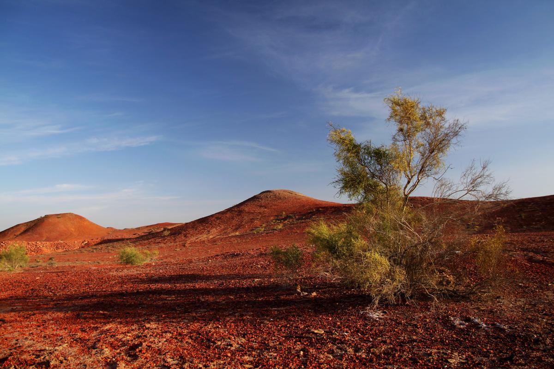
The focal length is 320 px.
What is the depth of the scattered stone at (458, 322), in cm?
609.4
